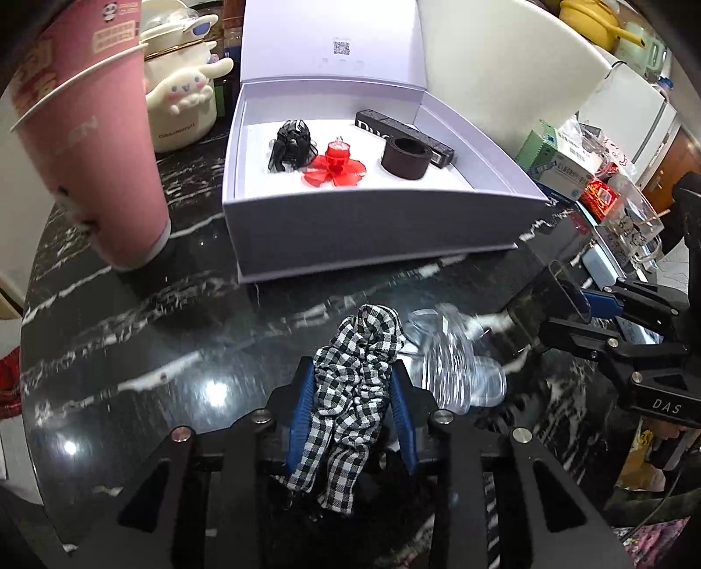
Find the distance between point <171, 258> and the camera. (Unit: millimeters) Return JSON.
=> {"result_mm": 150}
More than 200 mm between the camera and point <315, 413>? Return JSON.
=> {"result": false}
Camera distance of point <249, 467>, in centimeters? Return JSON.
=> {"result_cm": 5.5}
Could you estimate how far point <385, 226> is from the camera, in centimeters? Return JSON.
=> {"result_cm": 14.2}
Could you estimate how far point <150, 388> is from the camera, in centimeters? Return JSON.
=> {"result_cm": 10.8}
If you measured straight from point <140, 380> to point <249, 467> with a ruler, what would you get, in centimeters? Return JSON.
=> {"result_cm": 10.2}
